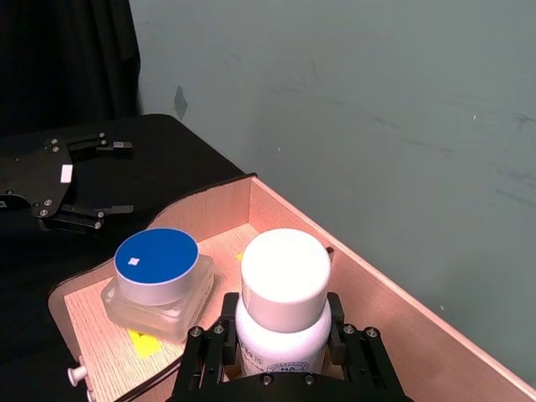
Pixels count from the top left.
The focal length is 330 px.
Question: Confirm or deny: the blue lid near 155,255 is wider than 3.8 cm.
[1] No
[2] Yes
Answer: 2

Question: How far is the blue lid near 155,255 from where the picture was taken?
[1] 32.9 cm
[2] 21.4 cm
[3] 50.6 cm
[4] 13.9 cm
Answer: 2

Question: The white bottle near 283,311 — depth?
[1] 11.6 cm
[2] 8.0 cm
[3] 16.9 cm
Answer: 1

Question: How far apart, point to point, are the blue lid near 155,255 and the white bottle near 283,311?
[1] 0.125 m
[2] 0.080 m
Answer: 1

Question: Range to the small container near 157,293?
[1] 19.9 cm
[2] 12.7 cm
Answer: 1

